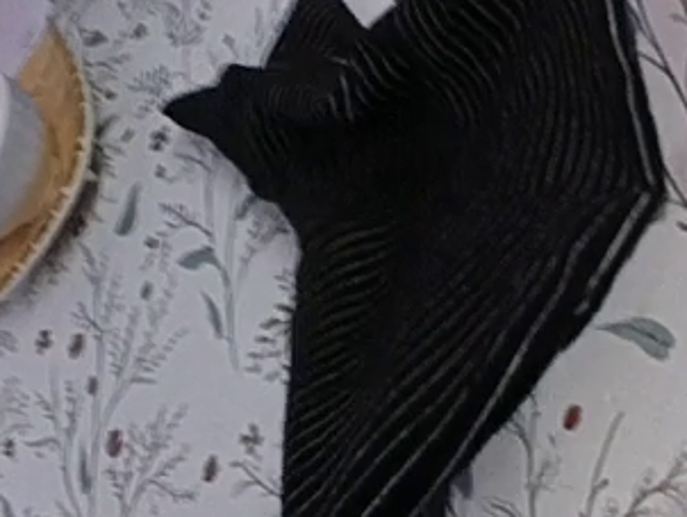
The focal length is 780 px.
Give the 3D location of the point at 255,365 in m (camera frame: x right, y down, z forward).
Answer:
(-0.037, 0.046, 0.327)

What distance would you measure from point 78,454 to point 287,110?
0.718 feet

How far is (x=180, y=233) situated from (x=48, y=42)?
0.23m

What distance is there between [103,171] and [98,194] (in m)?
0.02

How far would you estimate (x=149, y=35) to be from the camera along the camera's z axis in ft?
1.57

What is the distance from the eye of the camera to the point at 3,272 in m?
0.44

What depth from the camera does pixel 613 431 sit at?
224mm

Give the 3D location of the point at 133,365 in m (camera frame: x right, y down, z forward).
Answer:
(-0.106, 0.054, 0.380)

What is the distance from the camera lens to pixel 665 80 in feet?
0.81

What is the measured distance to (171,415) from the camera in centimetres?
35.0

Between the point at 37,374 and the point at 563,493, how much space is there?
1.079 feet

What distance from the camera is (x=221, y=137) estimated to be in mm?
351

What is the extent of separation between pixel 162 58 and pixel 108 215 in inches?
4.06

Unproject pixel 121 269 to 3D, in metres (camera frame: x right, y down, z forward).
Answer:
(-0.122, 0.006, 0.414)

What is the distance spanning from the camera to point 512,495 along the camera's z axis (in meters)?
0.24

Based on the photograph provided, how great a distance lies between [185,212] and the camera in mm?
393

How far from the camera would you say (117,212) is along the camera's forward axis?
0.43 m

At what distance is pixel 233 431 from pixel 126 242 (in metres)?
0.15
